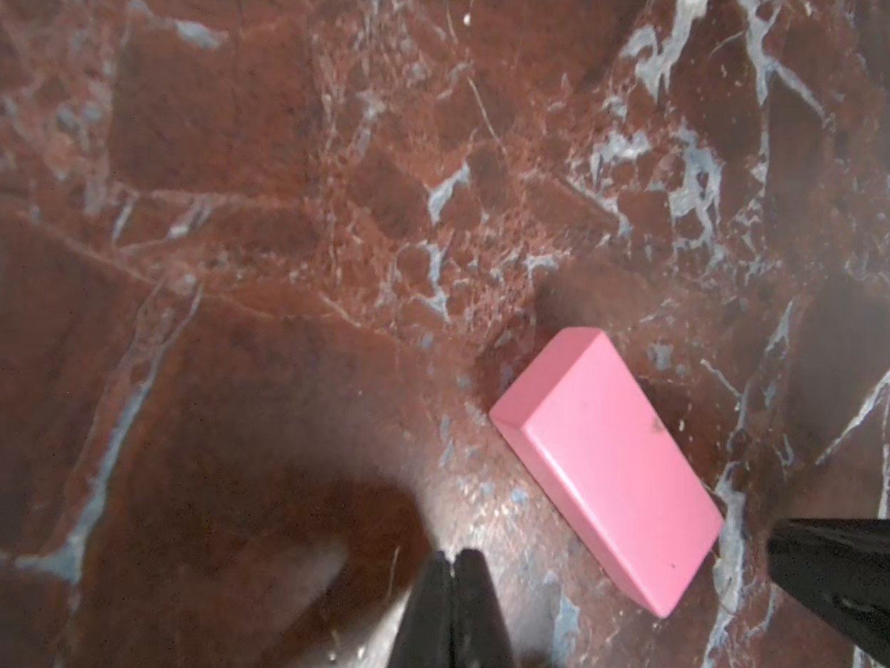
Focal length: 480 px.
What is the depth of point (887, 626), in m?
0.120
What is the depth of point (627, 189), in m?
0.130
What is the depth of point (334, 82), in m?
0.098
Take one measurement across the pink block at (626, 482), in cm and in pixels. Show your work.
True size ≈ 6.3 cm
Opposite edges: (535, 359), (694, 574)
Size in pixels = √((694 − 535)² + (574 − 359)²) = 267 px
